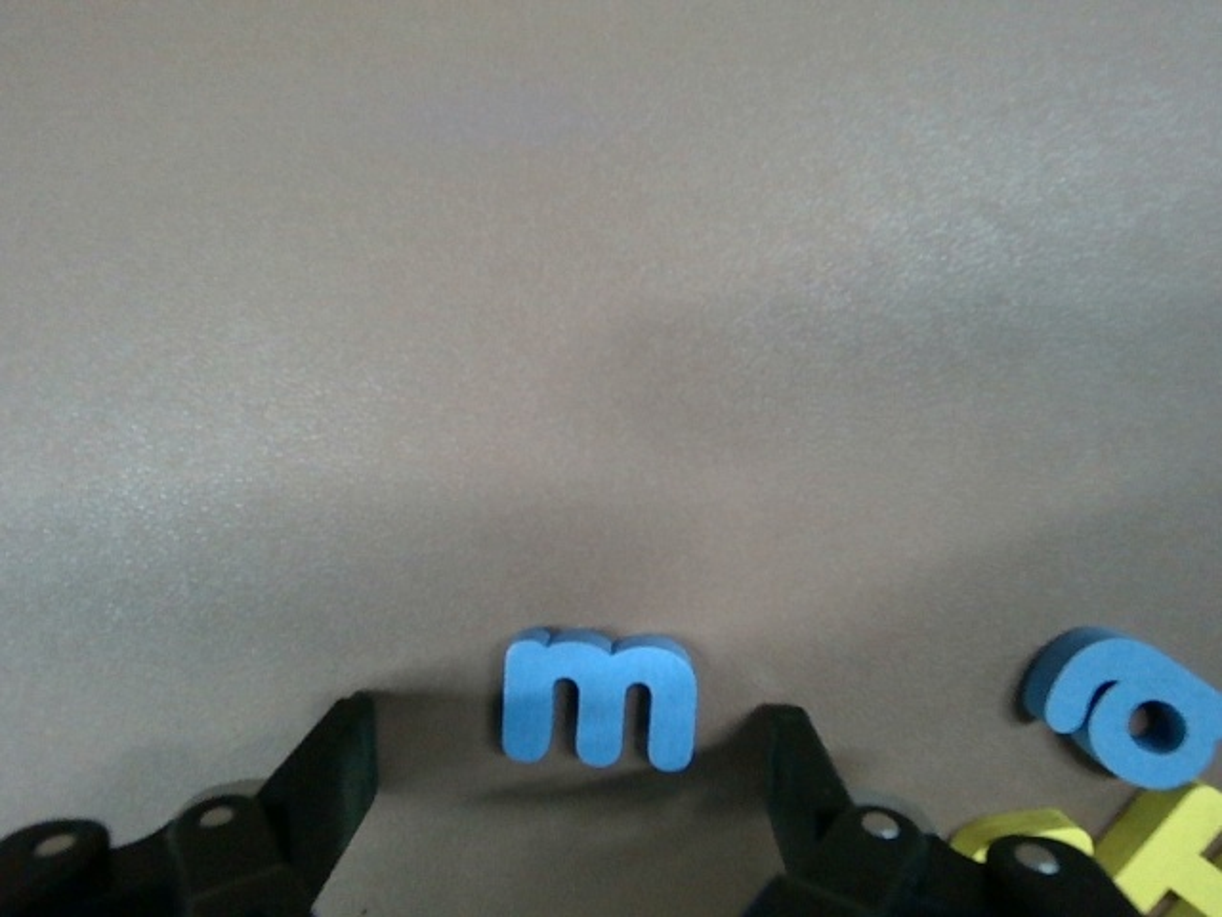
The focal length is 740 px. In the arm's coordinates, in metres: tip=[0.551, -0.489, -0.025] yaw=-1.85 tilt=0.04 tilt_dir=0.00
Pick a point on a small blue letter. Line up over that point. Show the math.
Small blue letter: pixel (596, 702)
Spot straight below the gripper: (570, 746)
Error right in the picture ≈ 0.007 m
Error up in the picture ≈ 0.019 m
Picture right, in the arm's axes = (cos(yaw), sin(yaw)) = (cos(-1.85), sin(-1.85)) = (-0.276, -0.961)
Picture up, in the arm's axes = (-sin(yaw), cos(yaw)) = (0.961, -0.276)
Move = error right × picture right + error up × picture up = 0.007 × (-0.276, -0.961) + 0.019 × (0.961, -0.276) = (0.016, -0.012) m
Goal = tip + move = (0.551, -0.489) + (0.016, -0.012) = (0.567, -0.501) m
Length of the move = √(0.016² + (-0.012)²) = 0.02000 m
Lined up already (within 0.02 m)? 0.02000 ≥ 0.02, so no
